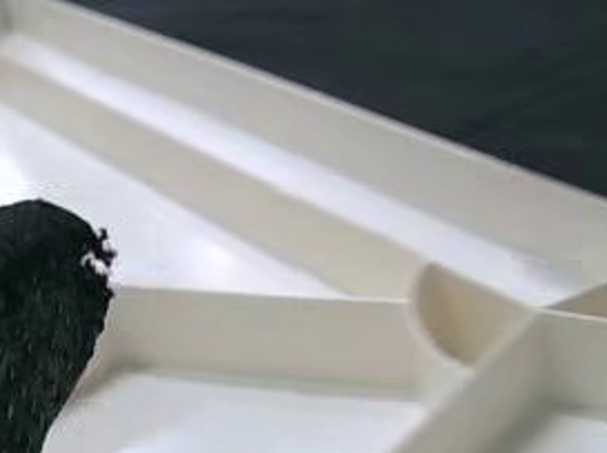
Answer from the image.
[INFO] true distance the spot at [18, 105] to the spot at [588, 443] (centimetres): 32.2
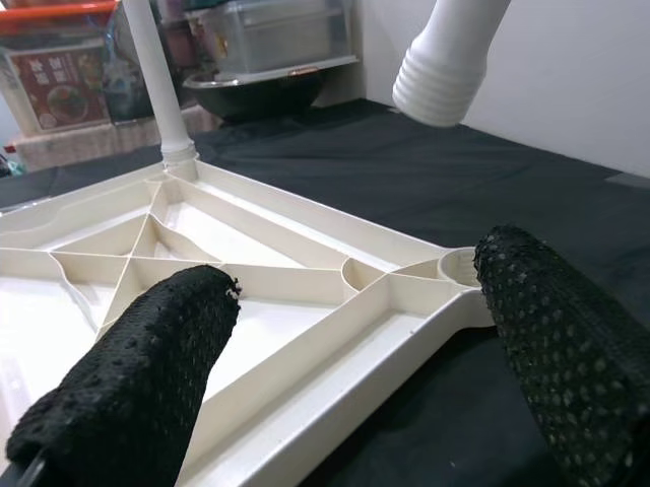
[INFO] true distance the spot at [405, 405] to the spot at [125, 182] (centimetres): 51.2
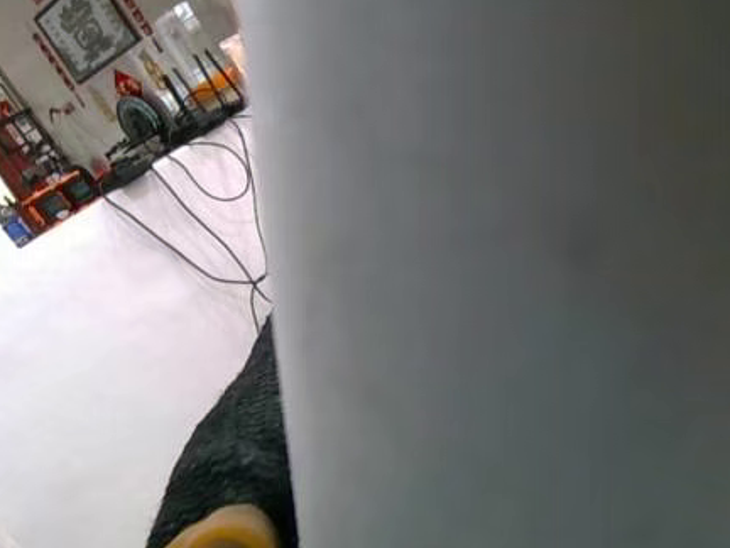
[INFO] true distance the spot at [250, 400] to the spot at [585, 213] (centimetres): 4.6
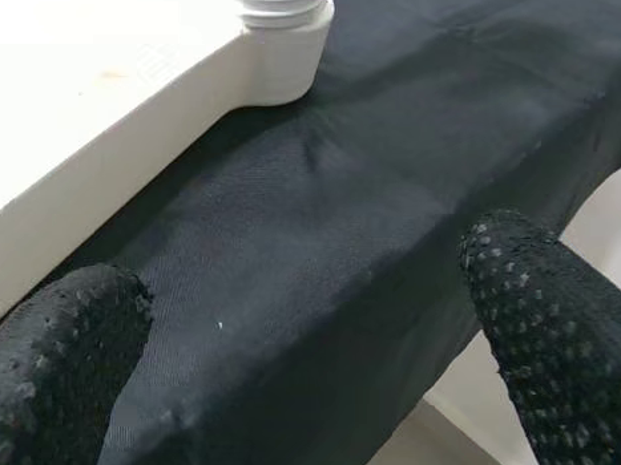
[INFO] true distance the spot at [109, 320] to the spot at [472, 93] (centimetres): 25.7
